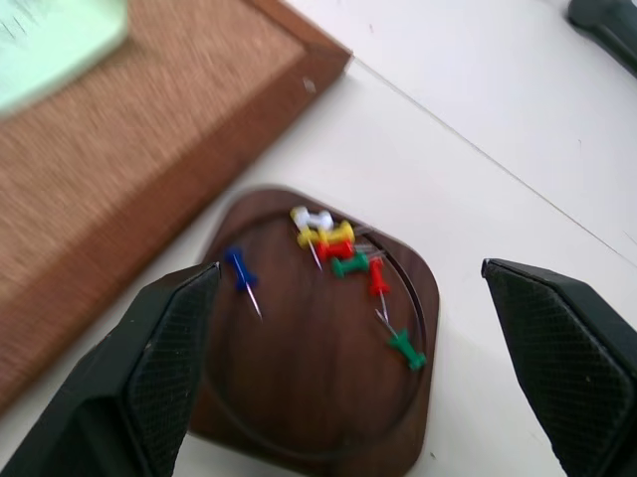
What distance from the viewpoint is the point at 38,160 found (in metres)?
0.122

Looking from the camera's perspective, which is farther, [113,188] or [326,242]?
[326,242]

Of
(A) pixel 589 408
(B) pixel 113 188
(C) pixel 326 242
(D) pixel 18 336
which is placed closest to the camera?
(A) pixel 589 408

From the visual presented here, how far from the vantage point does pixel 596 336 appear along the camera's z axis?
0.210ft

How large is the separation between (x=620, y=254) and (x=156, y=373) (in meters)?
0.300

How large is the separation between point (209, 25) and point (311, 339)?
0.488 ft

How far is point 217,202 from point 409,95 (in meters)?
0.145

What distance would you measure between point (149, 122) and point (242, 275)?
0.220 ft

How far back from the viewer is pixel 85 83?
14.1 cm

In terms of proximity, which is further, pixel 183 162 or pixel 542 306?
pixel 183 162

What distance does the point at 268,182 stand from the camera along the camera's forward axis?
0.168 m

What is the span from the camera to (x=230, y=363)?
0.405ft

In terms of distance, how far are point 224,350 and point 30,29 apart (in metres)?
0.136

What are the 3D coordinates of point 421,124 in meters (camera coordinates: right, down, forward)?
(0.063, -0.067, 0.228)

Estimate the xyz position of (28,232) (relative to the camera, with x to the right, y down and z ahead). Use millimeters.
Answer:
(-83, -2, 112)

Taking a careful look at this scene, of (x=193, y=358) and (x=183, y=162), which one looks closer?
(x=193, y=358)

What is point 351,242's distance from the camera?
16.0 cm

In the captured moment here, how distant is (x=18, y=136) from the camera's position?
12.3cm

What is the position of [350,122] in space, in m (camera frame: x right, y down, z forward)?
(0.019, -0.060, 0.202)

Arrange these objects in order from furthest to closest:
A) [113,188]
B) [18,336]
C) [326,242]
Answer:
[326,242] → [113,188] → [18,336]

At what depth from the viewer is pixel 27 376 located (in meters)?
0.098

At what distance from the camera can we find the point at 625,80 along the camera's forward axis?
1.308 feet

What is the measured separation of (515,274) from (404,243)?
8.3 cm
